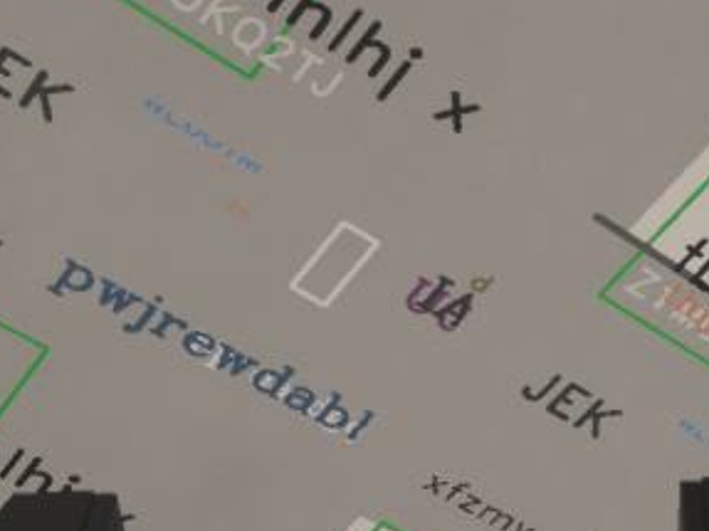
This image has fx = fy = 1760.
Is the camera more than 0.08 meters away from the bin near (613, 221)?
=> yes
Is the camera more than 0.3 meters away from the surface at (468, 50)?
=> no
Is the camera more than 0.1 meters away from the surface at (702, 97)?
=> yes
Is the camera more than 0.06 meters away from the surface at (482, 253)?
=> yes
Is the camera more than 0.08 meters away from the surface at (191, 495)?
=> yes
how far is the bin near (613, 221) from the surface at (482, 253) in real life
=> Best guess: 1.2 centimeters.
